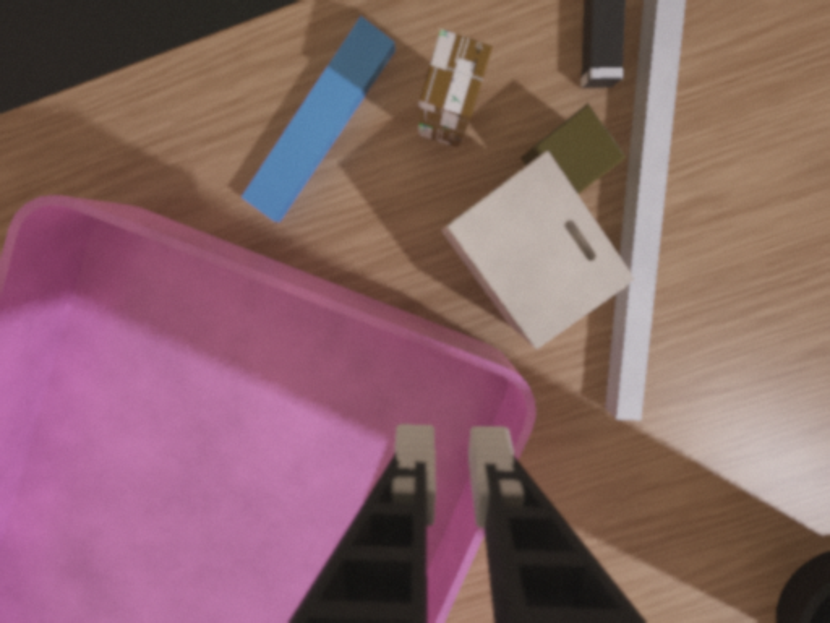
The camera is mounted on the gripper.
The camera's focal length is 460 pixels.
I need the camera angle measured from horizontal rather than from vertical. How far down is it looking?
82°
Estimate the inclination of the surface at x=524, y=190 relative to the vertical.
90°
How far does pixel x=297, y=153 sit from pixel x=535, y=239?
13.5 cm
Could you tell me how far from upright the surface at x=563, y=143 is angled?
90°
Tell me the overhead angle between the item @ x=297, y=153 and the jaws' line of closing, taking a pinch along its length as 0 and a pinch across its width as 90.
55°
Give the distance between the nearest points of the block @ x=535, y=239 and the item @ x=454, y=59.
3.1 cm
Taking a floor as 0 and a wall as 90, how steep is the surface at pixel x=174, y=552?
0°
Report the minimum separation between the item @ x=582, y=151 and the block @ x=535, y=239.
0.5 cm
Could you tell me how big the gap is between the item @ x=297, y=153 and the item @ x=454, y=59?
2.7 cm
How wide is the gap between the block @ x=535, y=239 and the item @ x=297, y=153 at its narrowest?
7.7 cm
